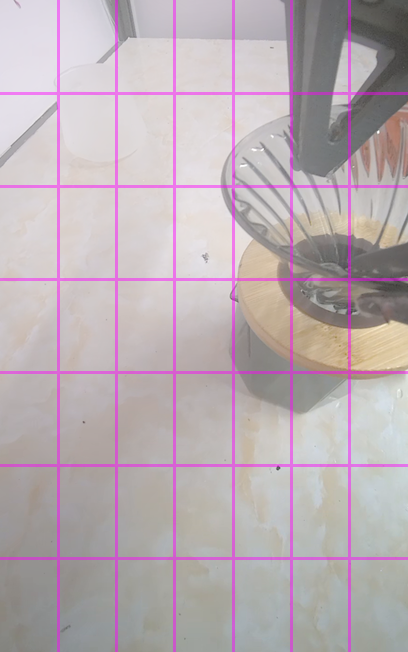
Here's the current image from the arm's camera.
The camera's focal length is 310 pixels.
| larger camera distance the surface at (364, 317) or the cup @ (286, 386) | the cup @ (286, 386) |
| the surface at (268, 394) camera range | 9.6 inches |
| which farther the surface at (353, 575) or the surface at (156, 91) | the surface at (156, 91) |
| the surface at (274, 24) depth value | 23.0 inches |
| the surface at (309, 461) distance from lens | 8.8 inches |
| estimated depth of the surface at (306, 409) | 9.4 inches |
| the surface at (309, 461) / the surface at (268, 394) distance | 1.9 inches |
